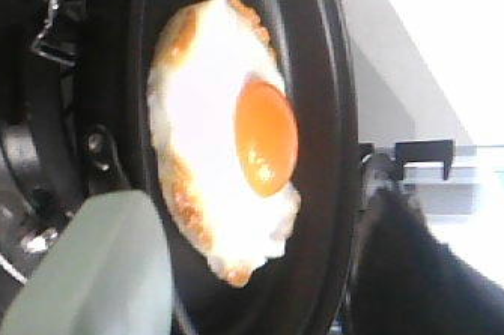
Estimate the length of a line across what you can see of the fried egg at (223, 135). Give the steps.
Actual span: about 9.4 cm
Edges: (196, 3), (252, 273)
Span in pixels = sqrt((252 - 196)^2 + (273 - 3)^2) = 276 px
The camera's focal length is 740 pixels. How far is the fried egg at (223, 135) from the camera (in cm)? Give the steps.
Distance from the camera = focal length * actual span / span in pixels = 740 * 9.4 / 276 = 25.2 cm
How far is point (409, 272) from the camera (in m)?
0.092
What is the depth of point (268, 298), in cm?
26.5
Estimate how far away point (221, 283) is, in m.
0.240
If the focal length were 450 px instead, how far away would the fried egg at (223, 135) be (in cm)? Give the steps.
Distance from the camera = focal length * actual span / span in pixels = 450 * 9.4 / 276 = 15.3 cm
